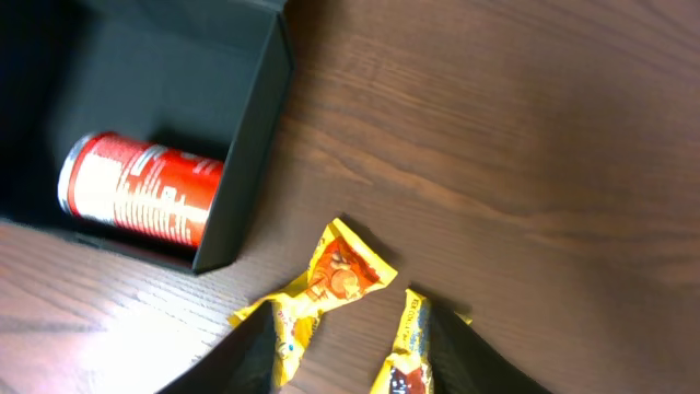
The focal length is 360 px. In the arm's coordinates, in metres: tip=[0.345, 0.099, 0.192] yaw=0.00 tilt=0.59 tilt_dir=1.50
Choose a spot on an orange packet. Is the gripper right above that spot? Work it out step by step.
Orange packet: at (333, 273)
Spot straight below the gripper: (336, 279)
Gap right in the image ≈ -0.002 m
Gap up in the image ≈ 0.005 m
Image right, in the arm's axes = (cos(yaw), sin(yaw)) = (cos(0.00), sin(0.00)) = (1.000, 0.000)
Image up, in the arm's axes = (-sin(yaw), cos(yaw)) = (0.000, 1.000)
Move = gap right × image right + gap up × image up = -0.002 × (1.000, 0.000) + 0.005 × (0.000, 1.000) = (-0.002, 0.005) m
New position = tip + move = (0.345, 0.099) + (-0.002, 0.005) = (0.343, 0.104) m
Length of the move = √((-0.002)² + 0.005²) = 0.005 m
Lined up (within 0.02 m)? 0.005 < 0.02, so yes
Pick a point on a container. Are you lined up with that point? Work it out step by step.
Container: at (257, 142)
Spot straight below the gripper: (336, 279)
Gap right in the image ≈ -0.060 m
Gap up in the image ≈ 0.101 m
Image right, in the arm's axes = (cos(yaw), sin(yaw)) = (cos(0.00), sin(0.00)) = (1.000, 0.000)
Image up, in the arm's axes = (-sin(yaw), cos(yaw)) = (0.000, 1.000)
Move = gap right × image right + gap up × image up = -0.060 × (1.000, 0.000) + 0.101 × (0.000, 1.000) = (-0.060, 0.101) m
New position = tip + move = (0.345, 0.099) + (-0.060, 0.101) = (0.285, 0.200) m
Length of the move = √((-0.060)² + 0.101²) = 0.117 m
Lined up (within 0.02 m)? 0.117 ≥ 0.02, so no
